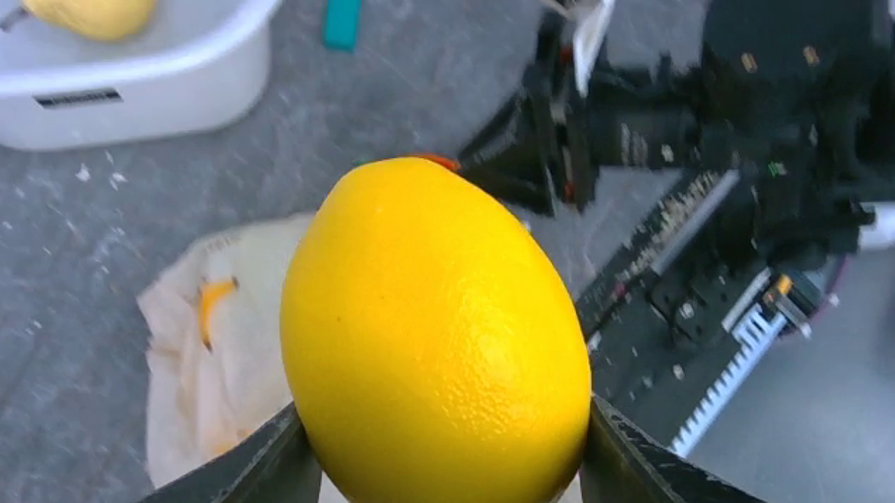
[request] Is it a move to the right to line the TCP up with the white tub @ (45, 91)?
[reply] no
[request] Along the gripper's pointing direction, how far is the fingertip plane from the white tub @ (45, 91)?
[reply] About 23.2cm.
